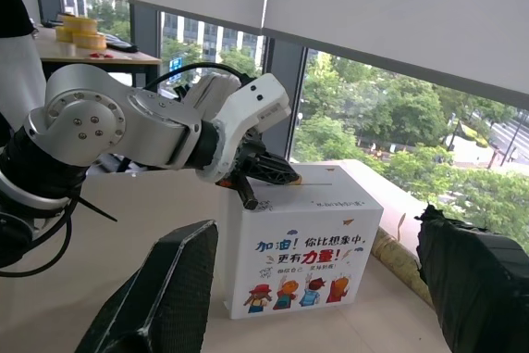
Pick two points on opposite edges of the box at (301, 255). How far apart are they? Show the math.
Physical span ~ 17.2 cm
Endpoints: (292, 185), (309, 309)
Span in the image = sqrt((309 - 292)**2 + (309 - 185)**2) = 125 px
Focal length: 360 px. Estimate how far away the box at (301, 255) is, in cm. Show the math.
Depth = focal length * physical span / span in the image = 360 * 17.2 / 125 = 49.5 cm
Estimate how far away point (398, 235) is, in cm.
61.2
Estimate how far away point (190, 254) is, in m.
0.08
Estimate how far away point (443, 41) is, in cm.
68.1
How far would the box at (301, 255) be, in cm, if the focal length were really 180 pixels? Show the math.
Depth = focal length * physical span / span in the image = 180 * 17.2 / 125 = 24.8 cm
